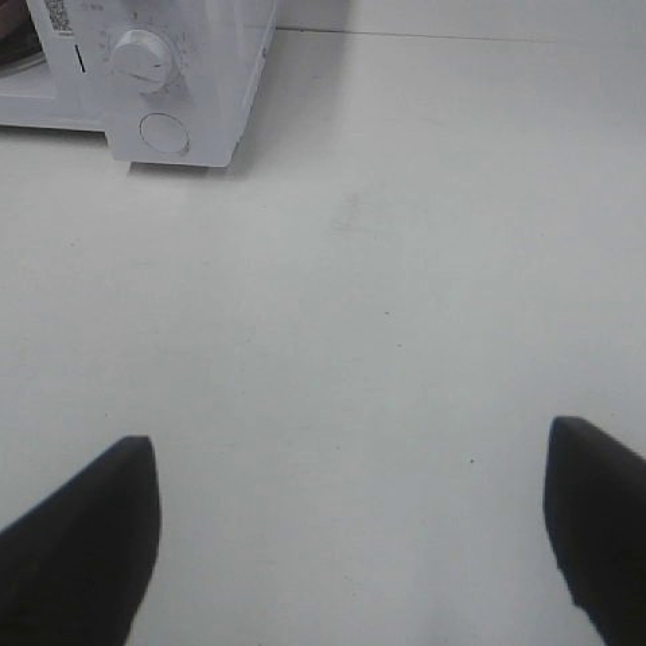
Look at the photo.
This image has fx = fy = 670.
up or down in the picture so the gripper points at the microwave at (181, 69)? up
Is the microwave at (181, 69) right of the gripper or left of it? left
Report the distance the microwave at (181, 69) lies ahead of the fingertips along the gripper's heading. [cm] 38.6 cm
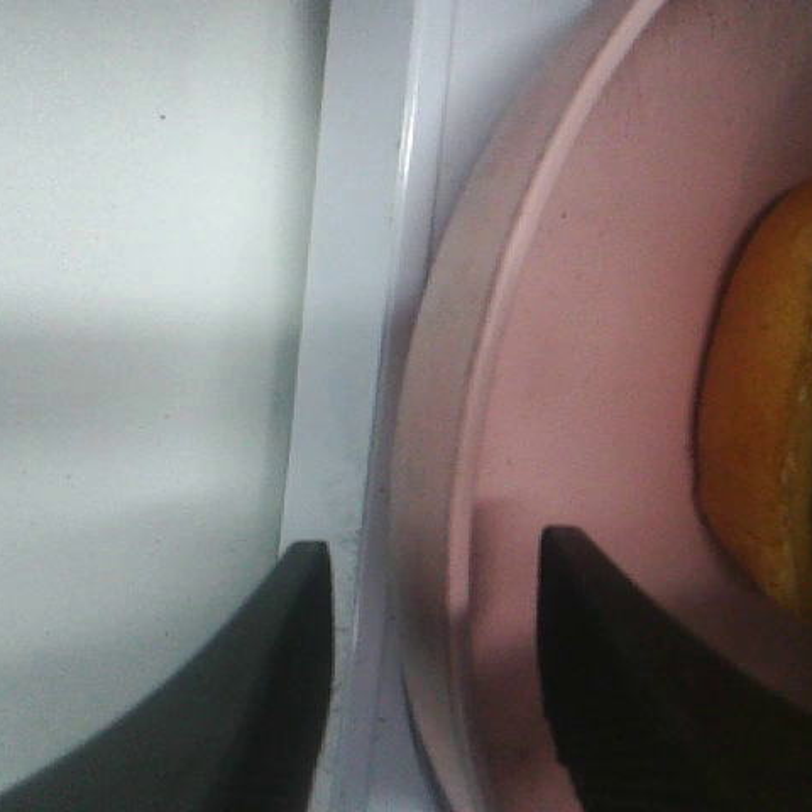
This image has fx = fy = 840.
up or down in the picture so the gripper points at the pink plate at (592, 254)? up
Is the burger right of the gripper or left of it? right
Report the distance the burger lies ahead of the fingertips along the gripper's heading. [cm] 6.4 cm
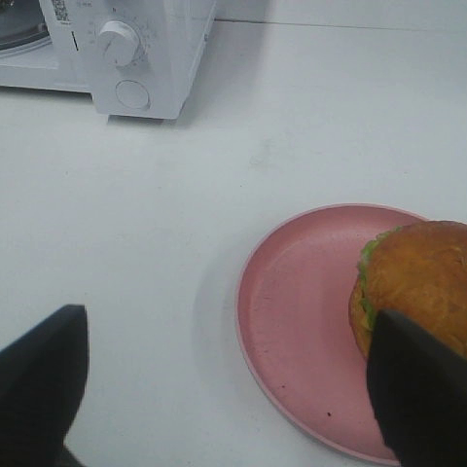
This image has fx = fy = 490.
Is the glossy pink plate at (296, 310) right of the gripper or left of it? right
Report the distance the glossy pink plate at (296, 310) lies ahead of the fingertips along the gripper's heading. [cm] 23.3 cm
